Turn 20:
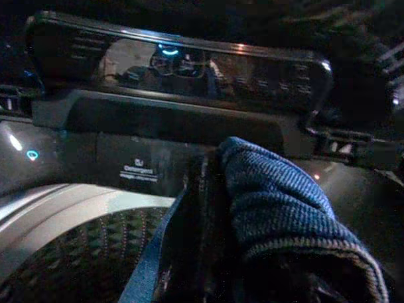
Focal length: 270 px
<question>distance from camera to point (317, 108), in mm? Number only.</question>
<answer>260</answer>
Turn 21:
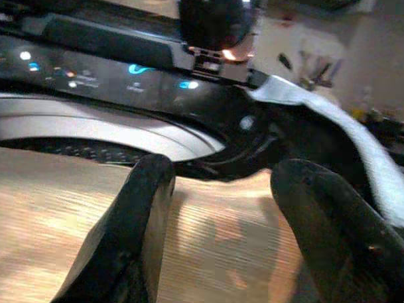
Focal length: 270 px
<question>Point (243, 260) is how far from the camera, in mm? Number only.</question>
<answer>111</answer>
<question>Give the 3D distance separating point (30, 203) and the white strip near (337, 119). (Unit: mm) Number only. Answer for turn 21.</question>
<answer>197</answer>
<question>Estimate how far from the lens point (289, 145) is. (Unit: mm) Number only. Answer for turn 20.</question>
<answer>289</answer>
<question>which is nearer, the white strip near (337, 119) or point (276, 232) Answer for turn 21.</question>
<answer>point (276, 232)</answer>
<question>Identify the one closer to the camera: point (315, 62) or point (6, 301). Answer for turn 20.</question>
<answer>point (315, 62)</answer>
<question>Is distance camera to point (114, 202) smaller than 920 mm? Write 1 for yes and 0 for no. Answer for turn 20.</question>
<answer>1</answer>
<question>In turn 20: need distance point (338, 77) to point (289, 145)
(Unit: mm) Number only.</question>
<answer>84</answer>
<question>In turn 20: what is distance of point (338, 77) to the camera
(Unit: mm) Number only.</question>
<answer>234</answer>
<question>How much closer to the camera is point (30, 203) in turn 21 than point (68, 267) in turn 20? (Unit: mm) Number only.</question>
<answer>261</answer>
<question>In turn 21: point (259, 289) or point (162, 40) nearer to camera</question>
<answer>point (259, 289)</answer>
